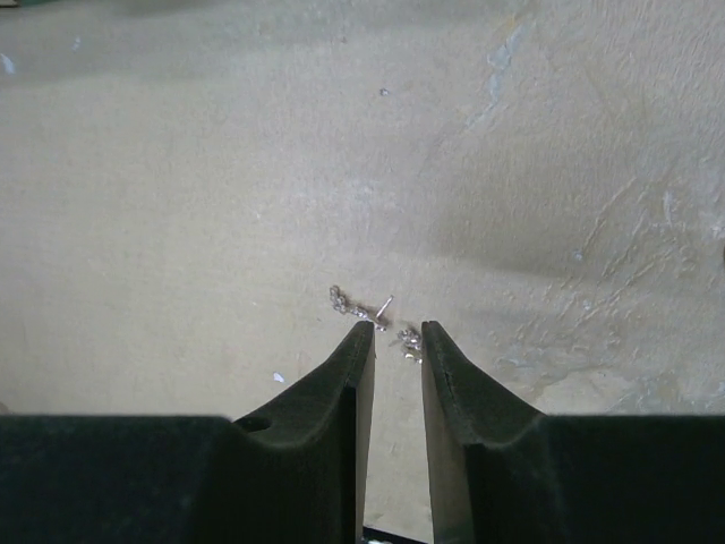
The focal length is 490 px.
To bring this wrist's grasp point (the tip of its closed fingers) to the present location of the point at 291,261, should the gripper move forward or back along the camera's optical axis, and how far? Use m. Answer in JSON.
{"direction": "forward", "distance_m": 0.048}

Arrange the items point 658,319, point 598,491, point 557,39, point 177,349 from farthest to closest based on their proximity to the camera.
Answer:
point 177,349 > point 658,319 > point 557,39 > point 598,491

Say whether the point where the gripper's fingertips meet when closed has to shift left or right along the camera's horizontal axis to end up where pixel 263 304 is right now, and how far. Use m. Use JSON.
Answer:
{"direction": "left", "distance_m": 0.052}

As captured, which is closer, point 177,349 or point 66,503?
point 66,503

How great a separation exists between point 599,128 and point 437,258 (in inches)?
2.61

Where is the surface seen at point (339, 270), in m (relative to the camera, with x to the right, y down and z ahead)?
(-0.008, -0.001, 0.191)

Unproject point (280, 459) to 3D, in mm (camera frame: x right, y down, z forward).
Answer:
(-7, 17, 45)

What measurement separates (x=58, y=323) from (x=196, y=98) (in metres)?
0.165

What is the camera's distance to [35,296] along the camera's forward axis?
0.878 feet

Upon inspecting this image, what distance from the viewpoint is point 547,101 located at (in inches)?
5.39

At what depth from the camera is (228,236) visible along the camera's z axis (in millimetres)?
202

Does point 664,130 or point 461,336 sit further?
point 461,336

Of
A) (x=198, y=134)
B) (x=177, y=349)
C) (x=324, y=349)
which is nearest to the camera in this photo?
(x=198, y=134)

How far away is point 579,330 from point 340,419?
117 mm

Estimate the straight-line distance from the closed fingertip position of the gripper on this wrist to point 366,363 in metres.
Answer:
0.030

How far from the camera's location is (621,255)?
0.149 meters

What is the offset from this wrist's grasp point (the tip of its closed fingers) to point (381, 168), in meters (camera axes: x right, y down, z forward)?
(-0.004, -0.052, 0.016)

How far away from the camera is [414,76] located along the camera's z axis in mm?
148

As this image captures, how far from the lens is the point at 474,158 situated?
152 mm

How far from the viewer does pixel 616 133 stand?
0.134 m

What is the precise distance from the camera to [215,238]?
205 millimetres

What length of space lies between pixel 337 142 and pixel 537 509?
0.143 metres

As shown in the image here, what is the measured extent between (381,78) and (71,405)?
0.277m

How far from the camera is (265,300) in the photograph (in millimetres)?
212

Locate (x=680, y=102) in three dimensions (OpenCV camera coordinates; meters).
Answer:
(0.085, -0.045, 0.125)

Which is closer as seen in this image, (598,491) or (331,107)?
(598,491)
